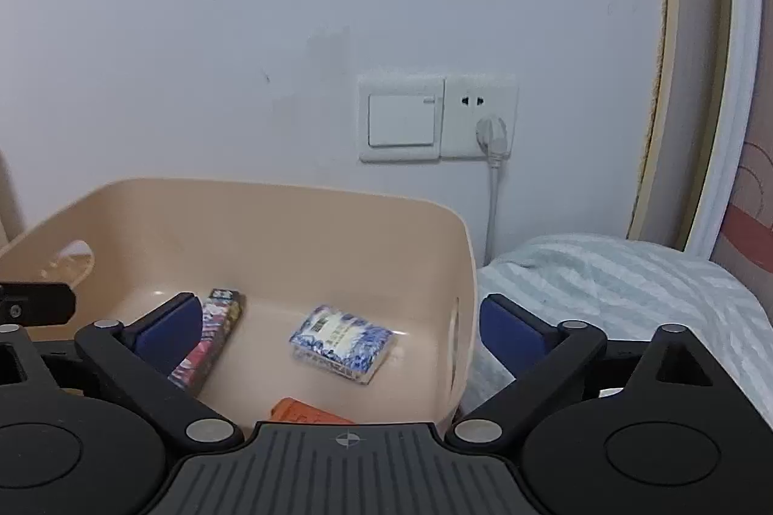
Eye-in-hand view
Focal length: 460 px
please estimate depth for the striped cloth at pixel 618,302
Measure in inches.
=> 12
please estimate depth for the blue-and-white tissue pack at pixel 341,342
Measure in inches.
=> 12
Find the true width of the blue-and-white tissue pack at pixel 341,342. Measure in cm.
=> 7
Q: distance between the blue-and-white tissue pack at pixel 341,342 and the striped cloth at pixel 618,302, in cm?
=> 22
